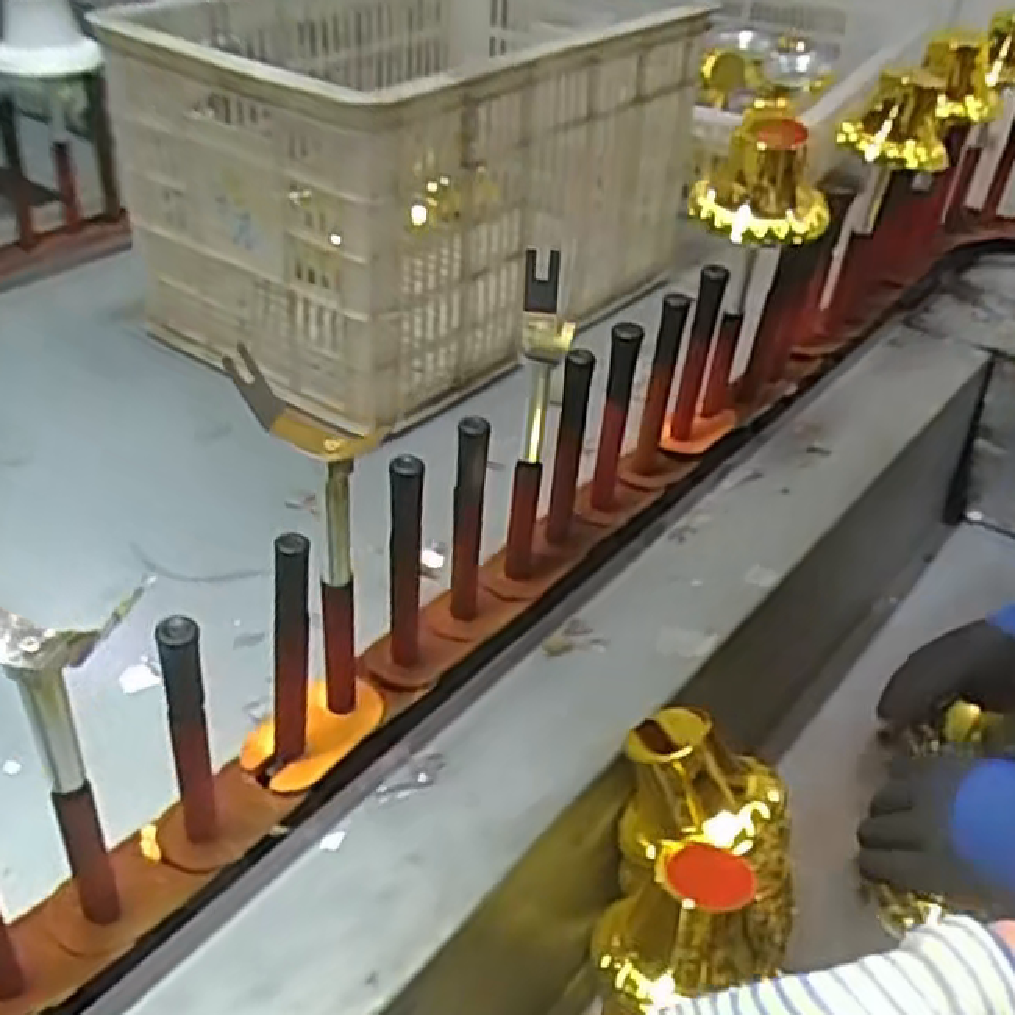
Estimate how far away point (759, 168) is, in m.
0.679
